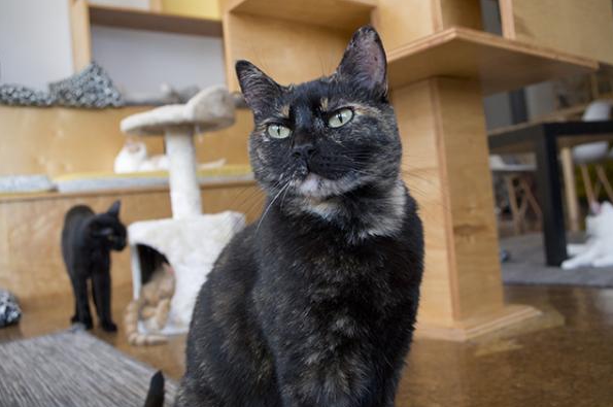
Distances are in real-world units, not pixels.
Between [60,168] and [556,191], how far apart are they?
290 cm

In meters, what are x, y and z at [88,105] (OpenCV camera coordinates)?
(-1.41, -0.63, 3.41)

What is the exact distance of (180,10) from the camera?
4.24 metres

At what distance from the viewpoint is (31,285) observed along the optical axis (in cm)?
290

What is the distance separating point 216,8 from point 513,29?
11.2ft

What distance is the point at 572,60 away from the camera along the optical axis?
1457 millimetres

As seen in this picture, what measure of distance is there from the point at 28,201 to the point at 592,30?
110 inches

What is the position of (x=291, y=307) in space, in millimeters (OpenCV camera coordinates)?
(-22, 148, 753)

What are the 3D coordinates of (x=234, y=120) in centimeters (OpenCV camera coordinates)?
(-32, -37, 235)

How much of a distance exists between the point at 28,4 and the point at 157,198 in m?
1.87

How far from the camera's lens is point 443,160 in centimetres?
145

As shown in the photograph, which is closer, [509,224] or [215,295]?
[215,295]

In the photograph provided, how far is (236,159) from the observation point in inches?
155

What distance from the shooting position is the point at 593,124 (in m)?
2.62

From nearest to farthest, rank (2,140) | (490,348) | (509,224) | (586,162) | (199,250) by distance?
(490,348), (199,250), (2,140), (586,162), (509,224)

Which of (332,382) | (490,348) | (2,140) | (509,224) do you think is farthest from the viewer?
(509,224)

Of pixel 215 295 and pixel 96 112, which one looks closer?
pixel 215 295

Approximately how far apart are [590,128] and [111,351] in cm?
238

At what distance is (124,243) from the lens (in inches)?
82.1

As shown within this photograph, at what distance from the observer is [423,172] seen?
149 centimetres

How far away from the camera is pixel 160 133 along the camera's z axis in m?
2.37

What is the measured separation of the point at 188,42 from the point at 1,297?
2764 mm

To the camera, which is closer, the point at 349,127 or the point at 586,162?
the point at 349,127
